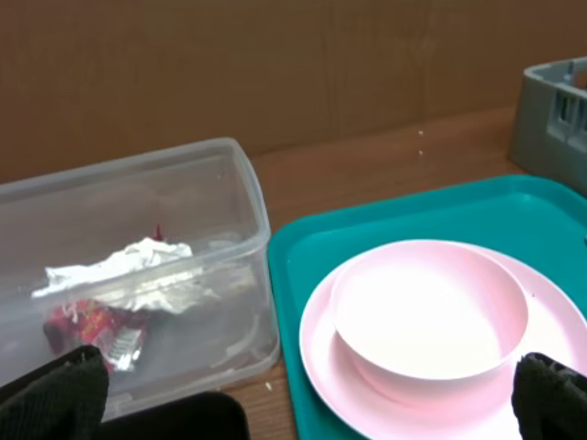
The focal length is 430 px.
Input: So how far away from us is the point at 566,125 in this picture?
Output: 41 centimetres
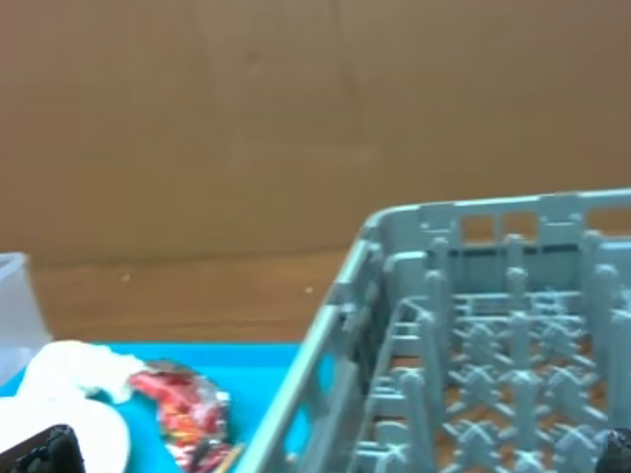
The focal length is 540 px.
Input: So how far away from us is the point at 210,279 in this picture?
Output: 64 centimetres
